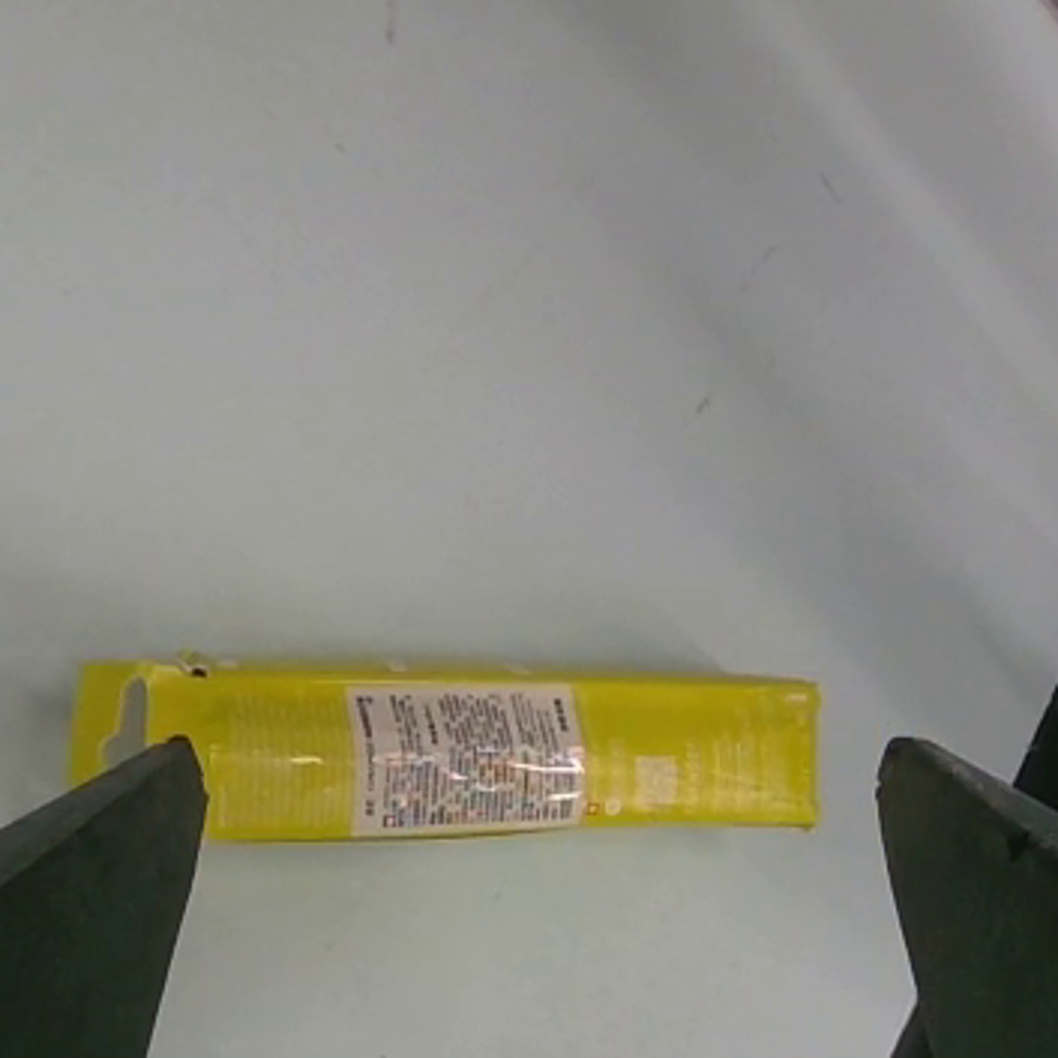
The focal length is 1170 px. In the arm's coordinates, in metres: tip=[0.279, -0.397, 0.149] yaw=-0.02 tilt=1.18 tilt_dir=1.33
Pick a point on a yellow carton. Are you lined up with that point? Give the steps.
Yellow carton: at (382, 750)
Spot straight below the gripper: (305, 829)
Error right in the image ≈ 0.015 m
Error up in the image ≈ 0.016 m
Image right, in the arm's axes = (cos(yaw), sin(yaw)) = (cos(-0.02), sin(-0.02)) = (1.000, -0.020)
Image up, in the arm's axes = (-sin(yaw), cos(yaw)) = (0.020, 1.000)
Move = error right × image right + error up × image up = 0.015 × (1.000, -0.020) + 0.016 × (0.020, 1.000) = (0.015, 0.016) m
Target = tip + move = (0.279, -0.397) + (0.015, 0.016) = (0.294, -0.381) m
Distance to move = √(0.015² + 0.016²) = 0.022 m
Lined up (within 0.02 m)? 0.022 ≥ 0.02, so no
